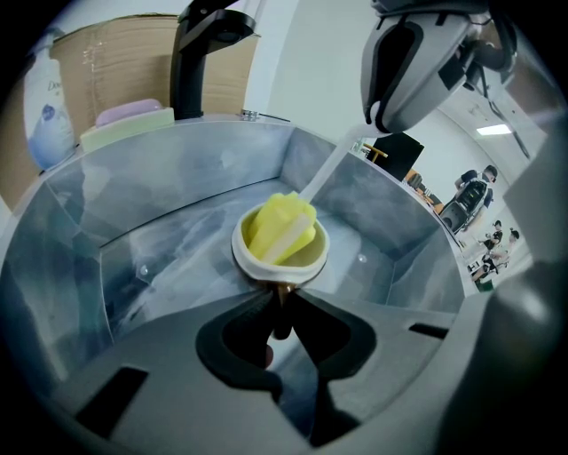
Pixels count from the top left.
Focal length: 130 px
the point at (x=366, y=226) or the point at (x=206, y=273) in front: The point at (x=206, y=273).
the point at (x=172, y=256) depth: 0.148 meters.
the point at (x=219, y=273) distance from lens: 0.153 meters.
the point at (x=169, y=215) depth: 0.187 meters.
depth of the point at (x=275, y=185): 0.319 meters.
